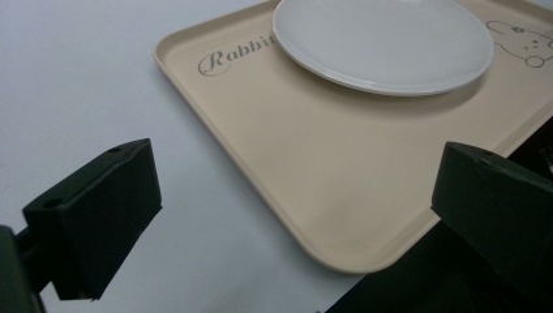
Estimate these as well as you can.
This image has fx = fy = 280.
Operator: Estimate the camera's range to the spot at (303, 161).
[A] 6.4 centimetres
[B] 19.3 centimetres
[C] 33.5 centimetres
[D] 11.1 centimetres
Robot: B
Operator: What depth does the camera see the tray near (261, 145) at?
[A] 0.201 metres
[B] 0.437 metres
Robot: A
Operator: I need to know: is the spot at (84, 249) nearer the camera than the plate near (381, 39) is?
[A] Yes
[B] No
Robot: A
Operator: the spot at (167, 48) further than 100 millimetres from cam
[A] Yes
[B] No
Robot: A
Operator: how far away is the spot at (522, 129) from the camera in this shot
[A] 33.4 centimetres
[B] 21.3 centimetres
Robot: B
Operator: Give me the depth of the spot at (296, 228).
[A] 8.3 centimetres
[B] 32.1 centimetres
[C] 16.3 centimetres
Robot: C
